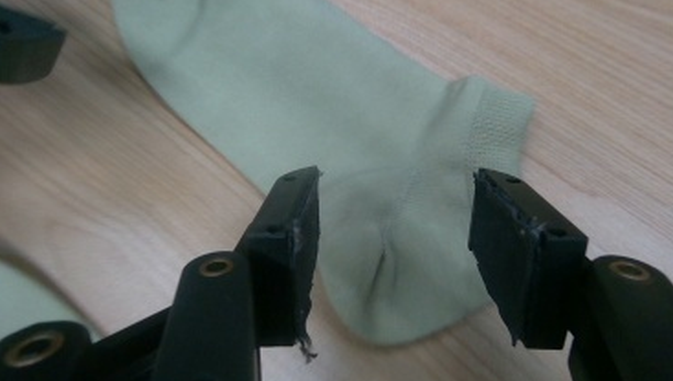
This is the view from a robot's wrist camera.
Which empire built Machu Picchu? The Inca Empire built Machu Picchu.
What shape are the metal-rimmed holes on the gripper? Round rings
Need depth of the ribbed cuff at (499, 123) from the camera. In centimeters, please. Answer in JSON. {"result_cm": 14}
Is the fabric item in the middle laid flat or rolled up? Laid flat
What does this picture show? A pale green sock lies on a light wood-grain surface between the black jaws of a gripper, with part of another pale green item at the left edge.
